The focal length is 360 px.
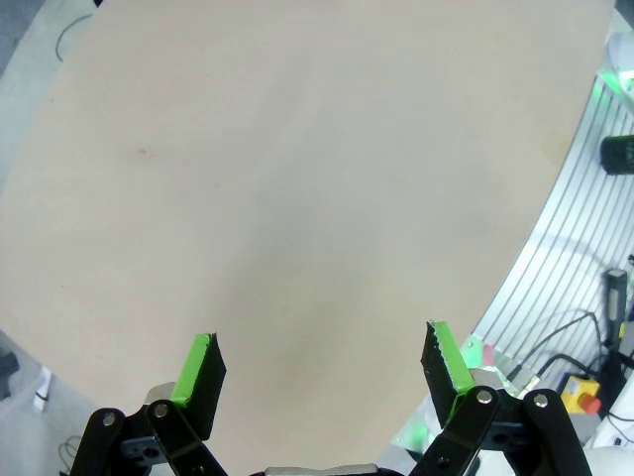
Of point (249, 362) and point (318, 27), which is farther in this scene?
point (249, 362)

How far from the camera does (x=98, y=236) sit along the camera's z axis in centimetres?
35.6

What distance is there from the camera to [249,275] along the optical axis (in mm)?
378

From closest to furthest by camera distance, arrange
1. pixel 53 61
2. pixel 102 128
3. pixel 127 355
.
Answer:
pixel 102 128
pixel 127 355
pixel 53 61

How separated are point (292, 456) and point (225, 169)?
36.6cm

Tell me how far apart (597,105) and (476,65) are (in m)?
0.428

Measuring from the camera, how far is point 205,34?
336 millimetres

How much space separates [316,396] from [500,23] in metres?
0.526

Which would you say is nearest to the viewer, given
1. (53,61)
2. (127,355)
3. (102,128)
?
(102,128)

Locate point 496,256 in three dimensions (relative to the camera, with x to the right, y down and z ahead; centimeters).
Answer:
(21.9, 1.6, 39.9)

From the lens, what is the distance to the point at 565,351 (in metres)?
0.605

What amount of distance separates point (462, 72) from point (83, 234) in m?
0.478

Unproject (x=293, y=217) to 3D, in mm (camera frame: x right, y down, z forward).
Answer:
(-24, -27, 373)

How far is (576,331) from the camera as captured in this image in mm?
603

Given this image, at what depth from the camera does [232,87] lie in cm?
34.8

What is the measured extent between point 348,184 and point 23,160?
0.403m

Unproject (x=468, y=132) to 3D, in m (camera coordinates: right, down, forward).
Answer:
(0.174, -0.128, 0.376)

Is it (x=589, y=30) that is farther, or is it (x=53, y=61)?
(x=53, y=61)

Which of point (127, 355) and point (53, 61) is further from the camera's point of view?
point (53, 61)

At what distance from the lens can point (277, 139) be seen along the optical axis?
0.360m

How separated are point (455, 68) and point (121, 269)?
0.447 meters

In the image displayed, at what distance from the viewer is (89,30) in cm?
31.8

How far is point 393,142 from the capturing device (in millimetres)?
371
